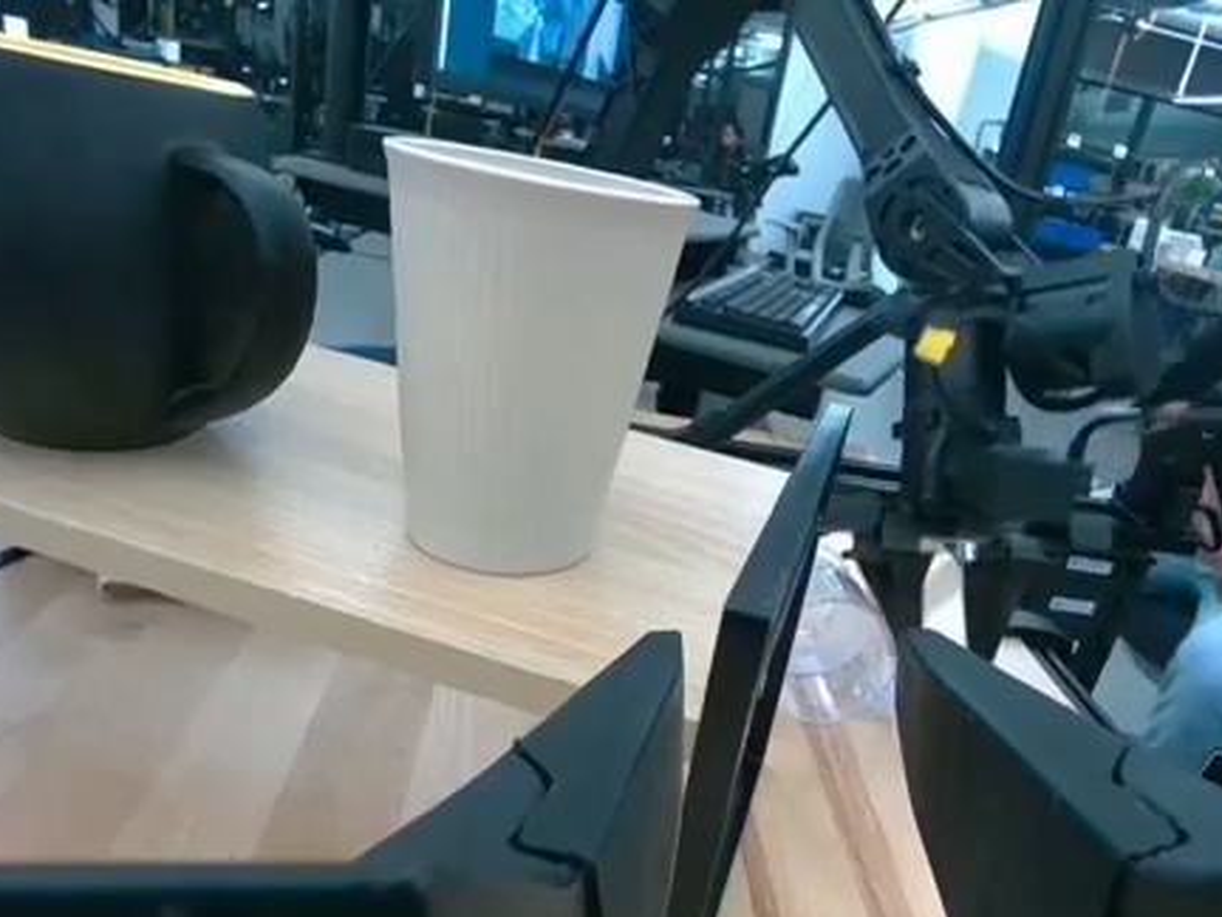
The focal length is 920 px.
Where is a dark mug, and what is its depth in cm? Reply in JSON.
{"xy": [86, 241], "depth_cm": 22.8}
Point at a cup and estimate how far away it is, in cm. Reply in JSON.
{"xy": [538, 241], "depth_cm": 20.9}
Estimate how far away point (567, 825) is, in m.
0.062
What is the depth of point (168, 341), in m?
0.249
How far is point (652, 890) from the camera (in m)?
0.080
